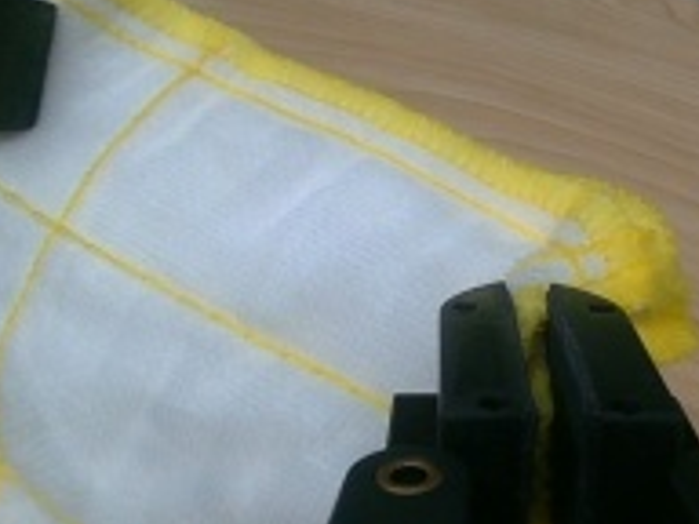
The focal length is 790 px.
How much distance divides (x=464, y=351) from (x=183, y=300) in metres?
0.045

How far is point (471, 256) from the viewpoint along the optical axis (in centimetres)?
9.9

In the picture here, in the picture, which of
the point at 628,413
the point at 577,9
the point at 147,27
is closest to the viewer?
the point at 628,413

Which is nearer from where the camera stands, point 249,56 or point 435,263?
point 435,263

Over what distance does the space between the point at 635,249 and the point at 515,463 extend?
0.123ft

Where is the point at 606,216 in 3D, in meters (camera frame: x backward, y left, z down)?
(-0.097, -0.032, -0.006)

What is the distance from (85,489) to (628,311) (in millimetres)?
80

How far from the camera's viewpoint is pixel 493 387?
0.074 meters

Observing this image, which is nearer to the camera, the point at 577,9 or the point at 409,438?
the point at 409,438

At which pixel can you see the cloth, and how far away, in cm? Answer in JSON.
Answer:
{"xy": [129, 322], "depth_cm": 11.3}

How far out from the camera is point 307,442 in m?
0.097

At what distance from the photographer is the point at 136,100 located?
0.132 metres

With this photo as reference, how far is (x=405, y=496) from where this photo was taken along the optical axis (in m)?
0.063

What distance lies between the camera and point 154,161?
0.124m

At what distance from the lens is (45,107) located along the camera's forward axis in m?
0.135

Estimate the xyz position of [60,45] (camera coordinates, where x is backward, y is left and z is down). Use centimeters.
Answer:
(-13.7, 4.6, -3.5)

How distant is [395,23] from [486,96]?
0.071m

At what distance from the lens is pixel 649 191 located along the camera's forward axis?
26.2 centimetres
